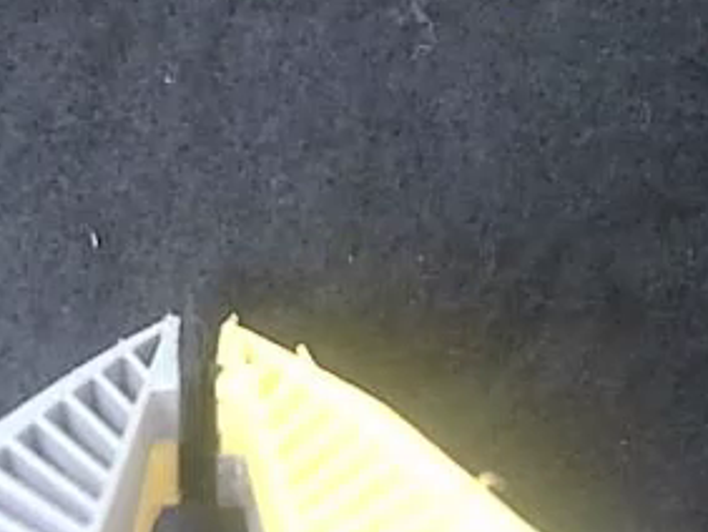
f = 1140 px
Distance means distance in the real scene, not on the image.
Question: The point at x=262, y=69 from the point at x=380, y=279, distance?
Answer: Around 2.9 centimeters.

Question: So how far away from us is the point at x=508, y=357 in this picture?
Answer: Around 13.8 centimeters.

Question: Compute the depth of the point at x=380, y=279 in camera coordinates.
Answer: Around 13.8 centimeters.

Question: depth from camera for the point at x=495, y=237
Answer: Around 13.8 centimeters.

